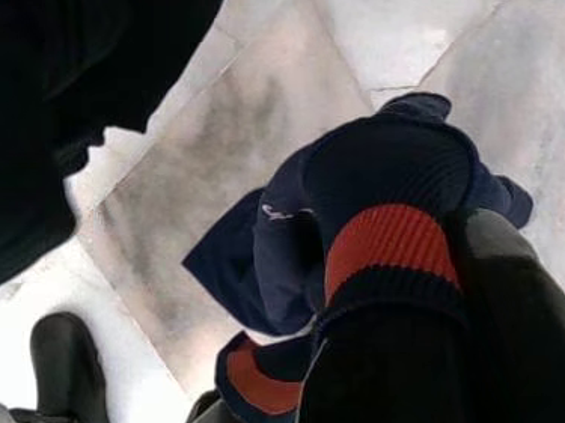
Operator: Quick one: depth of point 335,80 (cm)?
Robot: It's about 65.4 cm away.
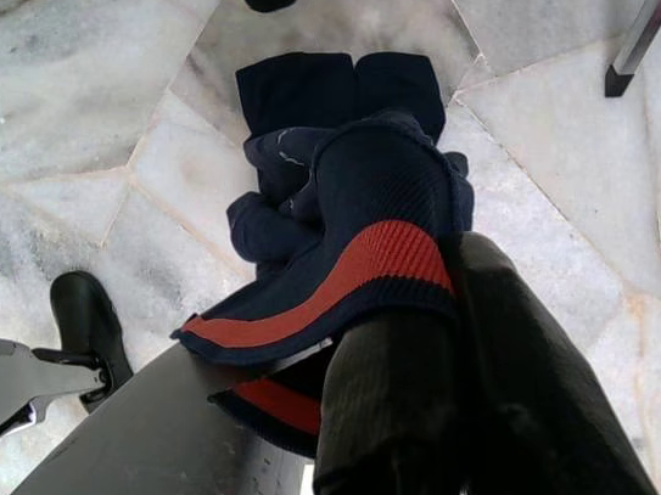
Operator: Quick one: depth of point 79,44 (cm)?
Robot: It's about 63.3 cm away.
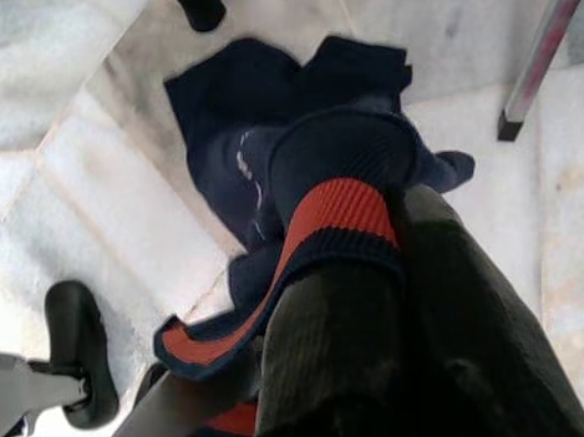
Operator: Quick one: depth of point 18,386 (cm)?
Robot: It's about 45.8 cm away.
